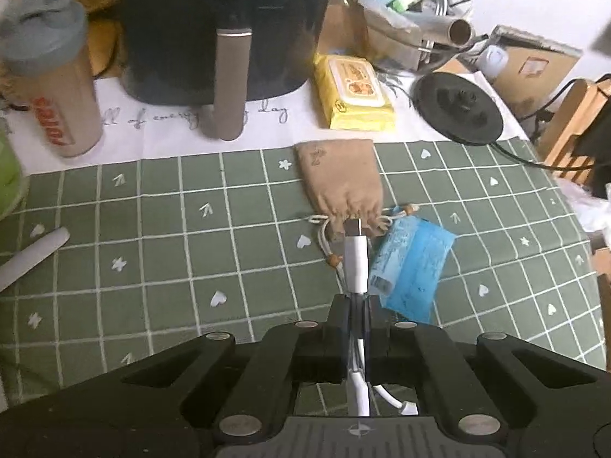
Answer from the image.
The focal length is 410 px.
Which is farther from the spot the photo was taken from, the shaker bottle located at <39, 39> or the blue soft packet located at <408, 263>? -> The blue soft packet.
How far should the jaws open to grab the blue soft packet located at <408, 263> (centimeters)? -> About 7.3 cm.
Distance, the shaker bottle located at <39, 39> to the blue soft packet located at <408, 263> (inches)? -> About 16.5 in.
